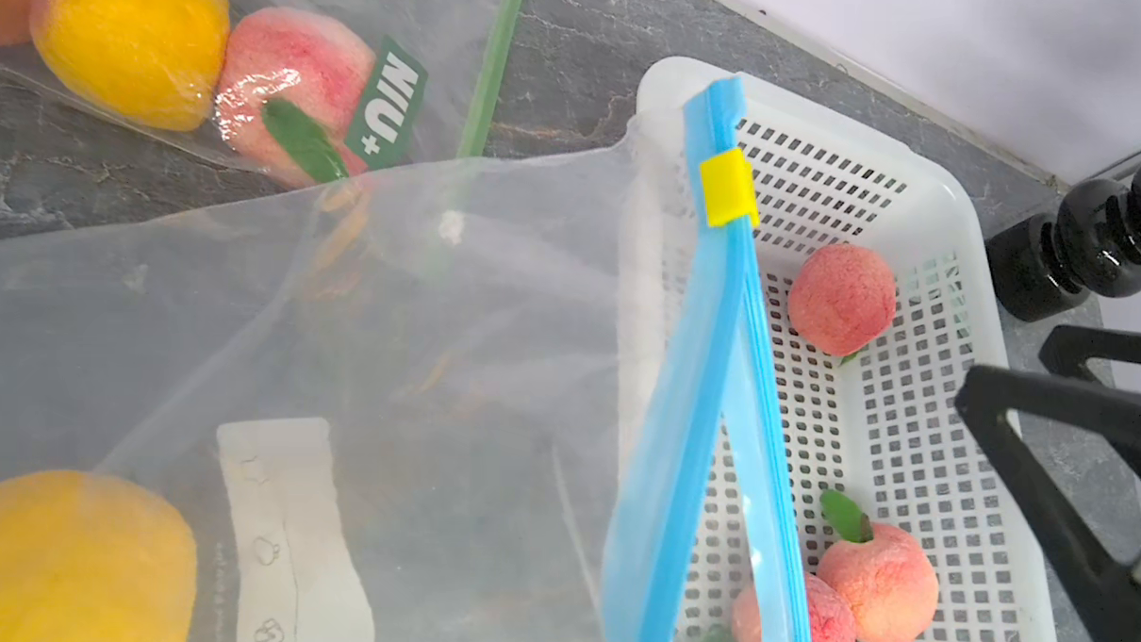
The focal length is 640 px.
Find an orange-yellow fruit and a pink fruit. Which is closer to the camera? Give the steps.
Orange-yellow fruit: at (881, 570), depth: about 36.6 cm
Pink fruit: at (843, 291), depth: about 41.6 cm
Depths: 36.6 < 41.6
Answer: orange-yellow fruit
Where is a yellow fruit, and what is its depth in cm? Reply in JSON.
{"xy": [126, 13], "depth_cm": 25.4}
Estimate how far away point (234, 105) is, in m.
0.28
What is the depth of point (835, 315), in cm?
41.9
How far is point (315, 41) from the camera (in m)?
0.29
